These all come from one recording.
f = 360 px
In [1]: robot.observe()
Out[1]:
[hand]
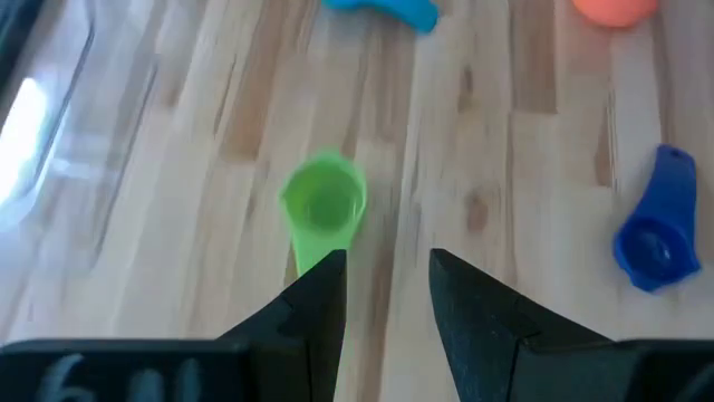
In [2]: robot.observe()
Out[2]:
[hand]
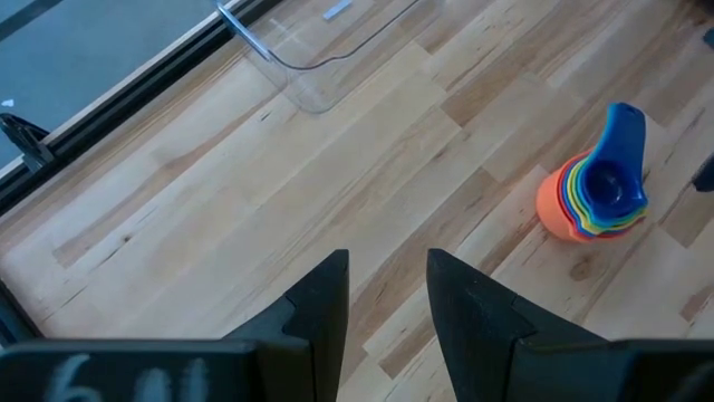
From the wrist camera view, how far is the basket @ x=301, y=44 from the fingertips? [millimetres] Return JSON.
{"value_mm": 400}
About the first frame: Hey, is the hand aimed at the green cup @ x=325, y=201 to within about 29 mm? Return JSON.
{"value": false}
